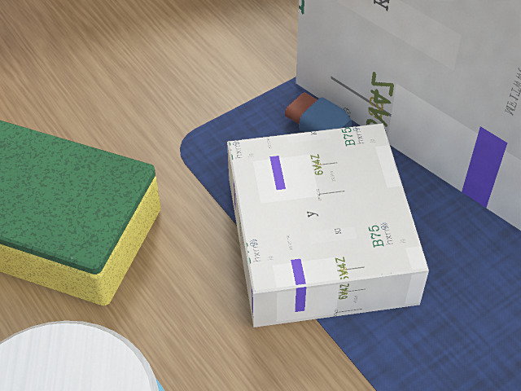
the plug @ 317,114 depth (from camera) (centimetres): 42.2
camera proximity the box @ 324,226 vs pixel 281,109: box @ 324,226
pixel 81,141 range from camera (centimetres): 42.9
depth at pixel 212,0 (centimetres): 49.0
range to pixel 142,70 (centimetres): 45.8
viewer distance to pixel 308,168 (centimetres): 38.2
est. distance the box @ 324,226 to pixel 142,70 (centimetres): 14.8
